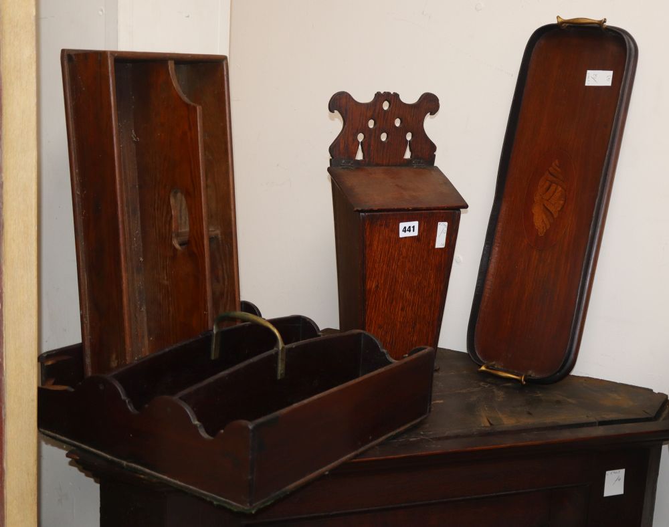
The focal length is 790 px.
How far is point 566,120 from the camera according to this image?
1.82m

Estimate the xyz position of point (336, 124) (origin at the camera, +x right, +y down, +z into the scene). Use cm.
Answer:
(1, -38, 214)

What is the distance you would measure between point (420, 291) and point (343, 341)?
0.26m

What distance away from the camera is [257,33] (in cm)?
219

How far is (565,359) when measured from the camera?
5.82ft

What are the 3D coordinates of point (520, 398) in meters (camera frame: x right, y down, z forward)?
(0.40, 0.29, 1.70)

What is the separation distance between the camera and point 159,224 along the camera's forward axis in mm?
1512

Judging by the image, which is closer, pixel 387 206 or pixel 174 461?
pixel 174 461

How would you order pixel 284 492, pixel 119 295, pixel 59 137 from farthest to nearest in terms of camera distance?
pixel 59 137
pixel 119 295
pixel 284 492

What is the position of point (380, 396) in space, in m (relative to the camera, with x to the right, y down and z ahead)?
(0.08, 0.24, 1.40)

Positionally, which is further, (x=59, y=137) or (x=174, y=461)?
(x=59, y=137)

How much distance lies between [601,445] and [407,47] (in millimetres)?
1085

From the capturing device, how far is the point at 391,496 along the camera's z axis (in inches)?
58.3

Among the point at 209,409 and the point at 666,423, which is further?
the point at 666,423

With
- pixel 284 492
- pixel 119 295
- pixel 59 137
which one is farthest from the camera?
pixel 59 137

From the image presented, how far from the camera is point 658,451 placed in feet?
5.53

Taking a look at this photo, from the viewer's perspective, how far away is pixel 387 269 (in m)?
1.66

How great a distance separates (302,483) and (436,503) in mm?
412

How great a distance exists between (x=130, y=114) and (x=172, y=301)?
0.37 meters

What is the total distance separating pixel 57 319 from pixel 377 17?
3.61 feet

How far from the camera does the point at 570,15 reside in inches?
73.4

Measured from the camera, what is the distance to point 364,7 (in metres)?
2.06

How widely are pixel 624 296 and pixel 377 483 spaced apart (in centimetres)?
83
